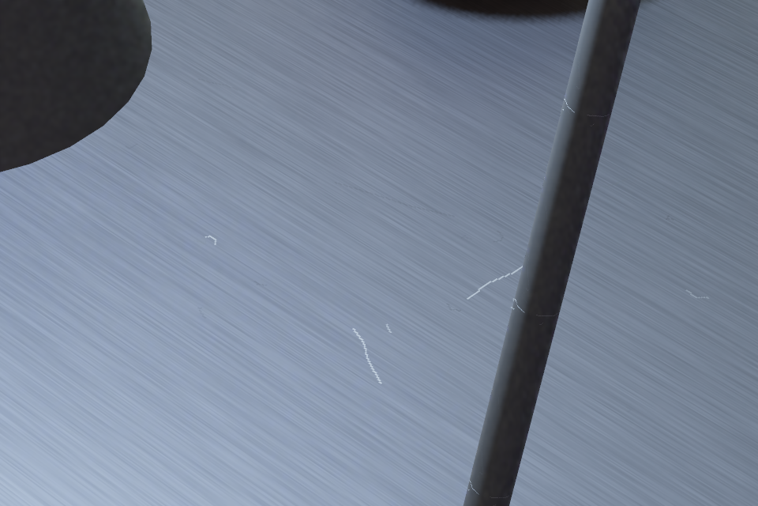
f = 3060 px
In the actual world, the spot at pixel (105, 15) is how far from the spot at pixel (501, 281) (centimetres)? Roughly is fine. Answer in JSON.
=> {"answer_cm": 37}
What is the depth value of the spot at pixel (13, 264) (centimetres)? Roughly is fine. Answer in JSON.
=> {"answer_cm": 103}
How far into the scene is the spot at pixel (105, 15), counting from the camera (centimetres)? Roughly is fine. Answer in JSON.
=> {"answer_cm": 66}
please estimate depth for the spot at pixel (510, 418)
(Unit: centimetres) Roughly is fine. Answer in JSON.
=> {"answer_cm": 78}
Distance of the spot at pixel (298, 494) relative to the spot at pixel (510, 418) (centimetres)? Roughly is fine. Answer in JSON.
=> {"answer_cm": 17}
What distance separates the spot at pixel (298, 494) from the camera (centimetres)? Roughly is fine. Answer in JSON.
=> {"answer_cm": 94}
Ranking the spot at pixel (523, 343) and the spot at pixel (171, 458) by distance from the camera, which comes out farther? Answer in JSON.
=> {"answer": "spot at pixel (171, 458)"}
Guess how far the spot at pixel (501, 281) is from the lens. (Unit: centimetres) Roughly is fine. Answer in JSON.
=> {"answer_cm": 101}
